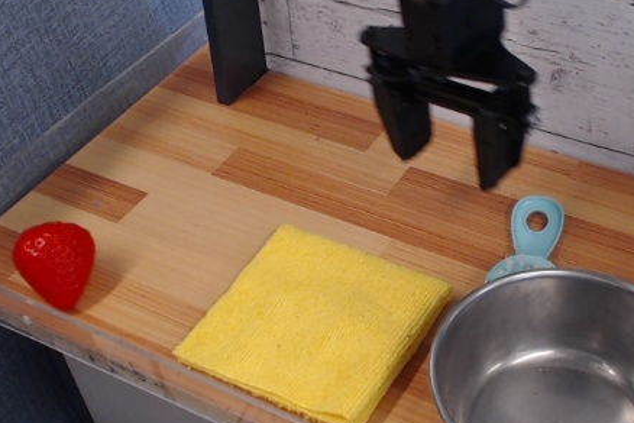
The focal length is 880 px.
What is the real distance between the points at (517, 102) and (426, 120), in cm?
8.1
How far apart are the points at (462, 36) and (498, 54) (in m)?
0.020
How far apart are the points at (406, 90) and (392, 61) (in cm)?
1.6
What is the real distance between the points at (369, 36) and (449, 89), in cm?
5.0
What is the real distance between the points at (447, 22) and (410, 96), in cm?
7.1
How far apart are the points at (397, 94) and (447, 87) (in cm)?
3.1
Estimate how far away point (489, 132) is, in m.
0.412
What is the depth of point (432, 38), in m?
0.402
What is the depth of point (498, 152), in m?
0.420
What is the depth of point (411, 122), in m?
0.467
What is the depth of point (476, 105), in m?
0.421
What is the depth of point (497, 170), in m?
0.430
